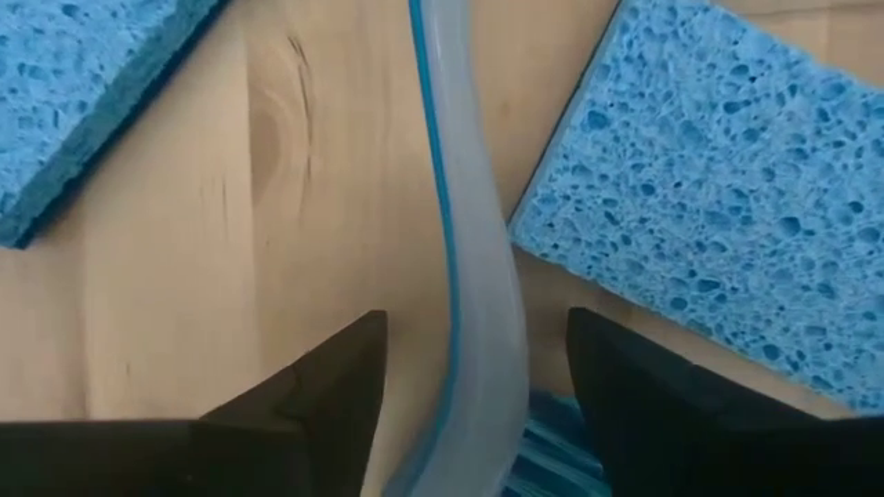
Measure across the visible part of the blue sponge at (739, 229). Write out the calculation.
True size: about 6.1 cm
Edges: (692, 327), (819, 65)
Apparent size = sqrt((819 - 692)^2 + (327 - 65)^2) = 291 px
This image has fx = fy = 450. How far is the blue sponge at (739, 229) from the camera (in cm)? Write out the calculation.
Distance from the camera = focal length * true size / apparent size = 450 * 6.1 / 291 = 9.4 cm
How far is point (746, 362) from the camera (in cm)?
11.0
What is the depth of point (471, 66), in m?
0.11
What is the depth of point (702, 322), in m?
0.10
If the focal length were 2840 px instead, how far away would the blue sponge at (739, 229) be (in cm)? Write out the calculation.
Distance from the camera = focal length * true size / apparent size = 2840 * 6.1 / 291 = 59.5 cm
